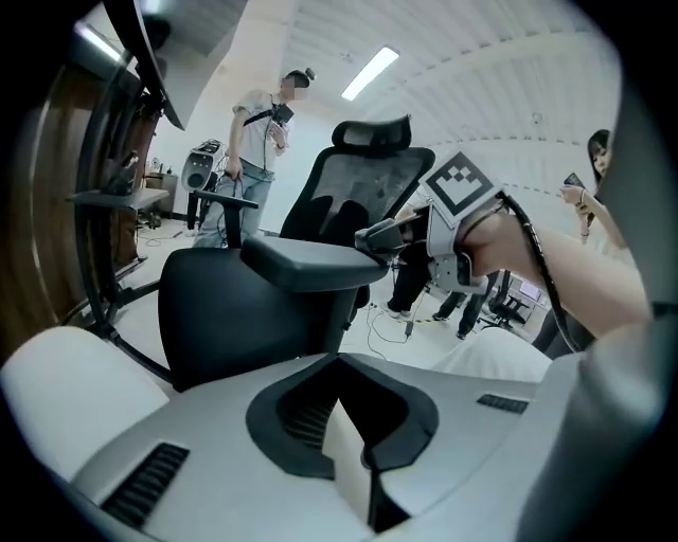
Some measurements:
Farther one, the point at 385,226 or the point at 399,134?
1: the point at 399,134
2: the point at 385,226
1
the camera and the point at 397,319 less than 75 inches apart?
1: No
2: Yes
2
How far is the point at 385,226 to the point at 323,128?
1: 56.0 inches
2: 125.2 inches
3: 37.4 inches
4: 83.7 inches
2
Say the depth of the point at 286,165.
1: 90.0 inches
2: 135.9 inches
1
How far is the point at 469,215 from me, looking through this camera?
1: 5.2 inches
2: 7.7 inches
1
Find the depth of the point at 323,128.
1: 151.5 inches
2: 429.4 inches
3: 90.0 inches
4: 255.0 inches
3
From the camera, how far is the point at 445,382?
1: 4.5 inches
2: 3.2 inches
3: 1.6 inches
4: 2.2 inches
4
